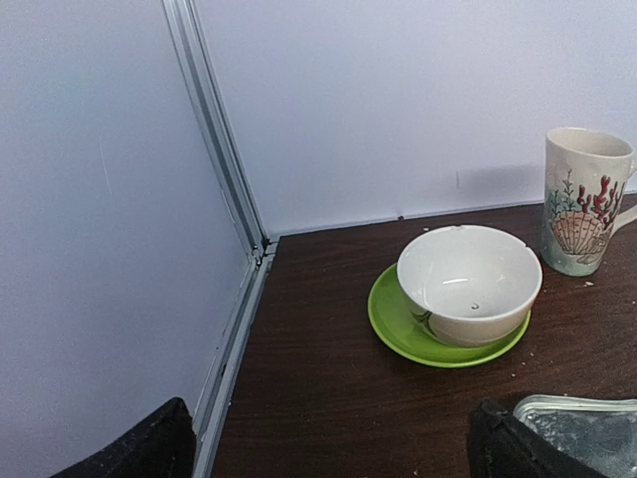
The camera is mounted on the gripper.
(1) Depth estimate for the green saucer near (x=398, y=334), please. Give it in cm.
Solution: Close to 27.8 centimetres.
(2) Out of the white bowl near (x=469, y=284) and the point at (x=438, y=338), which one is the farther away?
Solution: Looks like the white bowl near (x=469, y=284).
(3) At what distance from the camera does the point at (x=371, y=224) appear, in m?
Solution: It's 0.493 metres away.
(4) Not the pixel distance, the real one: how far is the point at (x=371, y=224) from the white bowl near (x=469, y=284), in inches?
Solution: It's about 8.8 inches.
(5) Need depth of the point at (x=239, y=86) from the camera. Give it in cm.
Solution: The camera is 40.4 centimetres from the point at (x=239, y=86).
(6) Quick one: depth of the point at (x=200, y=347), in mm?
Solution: Approximately 337 millimetres.
